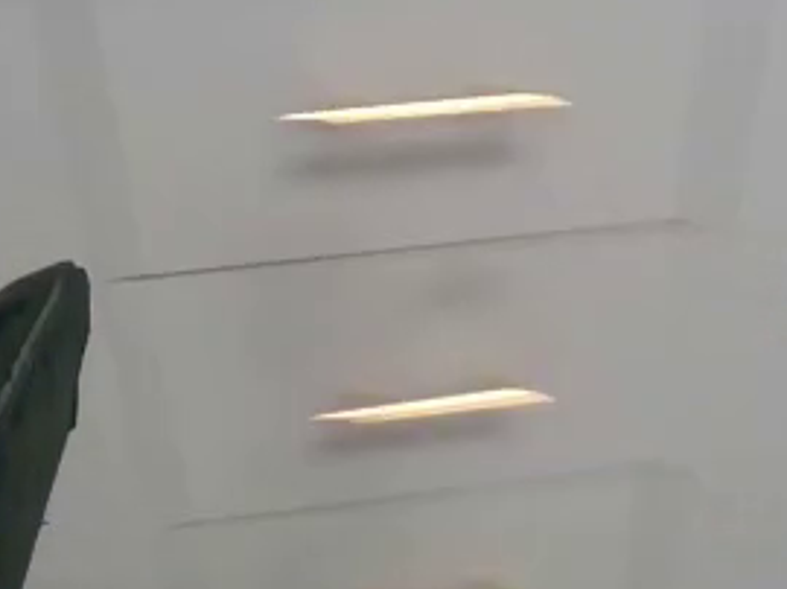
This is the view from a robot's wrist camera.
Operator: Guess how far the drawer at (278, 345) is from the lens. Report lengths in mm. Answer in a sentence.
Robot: The range from the camera to the drawer at (278, 345) is 616 millimetres.
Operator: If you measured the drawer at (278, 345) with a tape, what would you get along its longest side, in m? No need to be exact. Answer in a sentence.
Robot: The physical length of the drawer at (278, 345) comes to roughly 0.36 metres.
